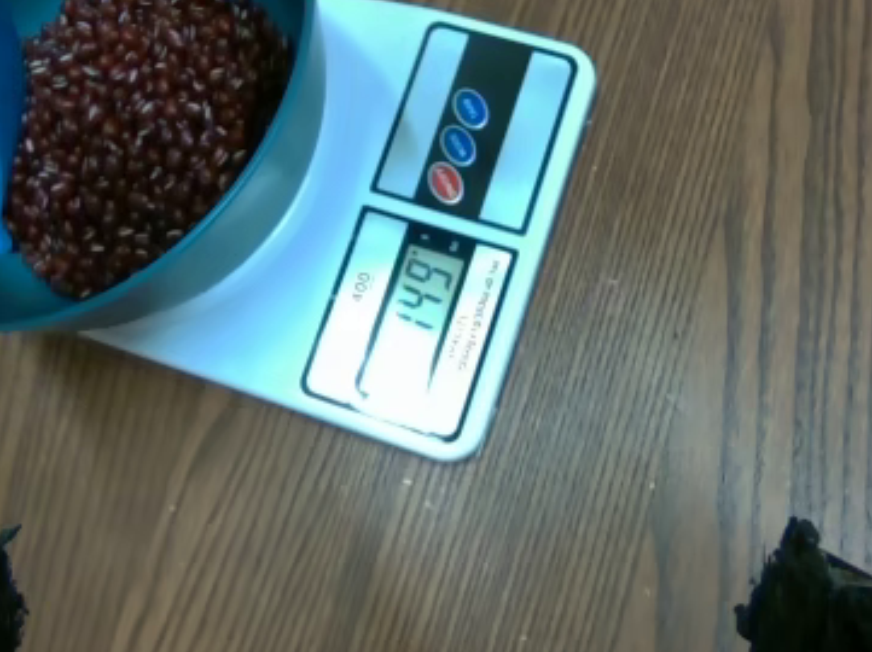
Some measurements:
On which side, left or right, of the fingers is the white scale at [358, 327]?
left
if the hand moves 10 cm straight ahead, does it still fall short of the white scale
yes
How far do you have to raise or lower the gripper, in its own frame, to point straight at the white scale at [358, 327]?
down by 5.2 cm
